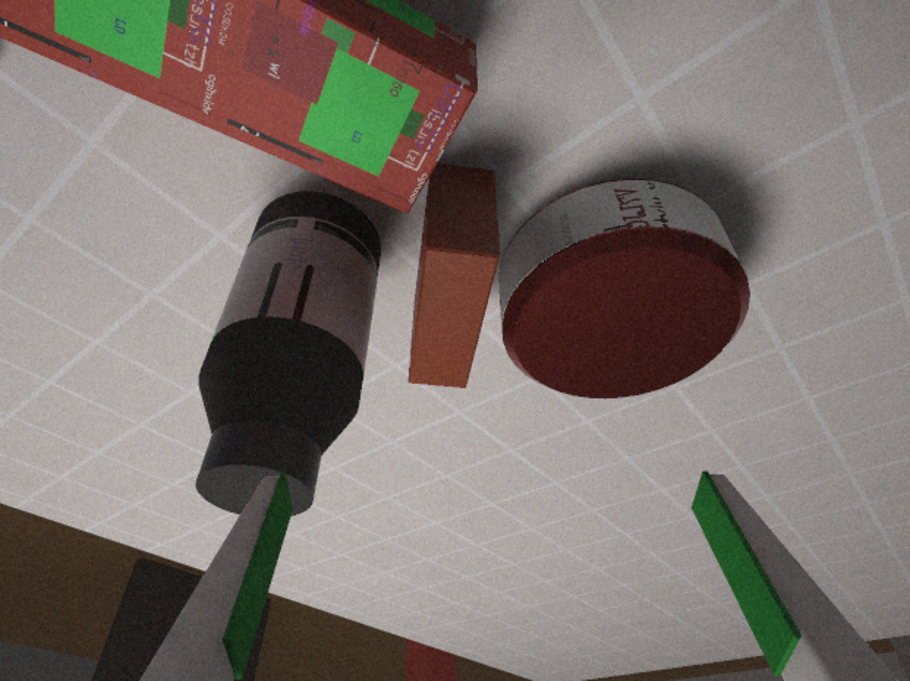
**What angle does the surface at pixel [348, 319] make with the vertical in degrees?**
0

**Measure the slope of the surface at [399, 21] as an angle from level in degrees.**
90

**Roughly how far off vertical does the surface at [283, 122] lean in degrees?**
90

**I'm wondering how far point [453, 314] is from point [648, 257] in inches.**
2.4

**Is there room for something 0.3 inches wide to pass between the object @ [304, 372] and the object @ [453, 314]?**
Yep.

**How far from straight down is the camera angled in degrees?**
48

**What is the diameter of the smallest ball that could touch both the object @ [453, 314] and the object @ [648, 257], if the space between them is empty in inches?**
0.4

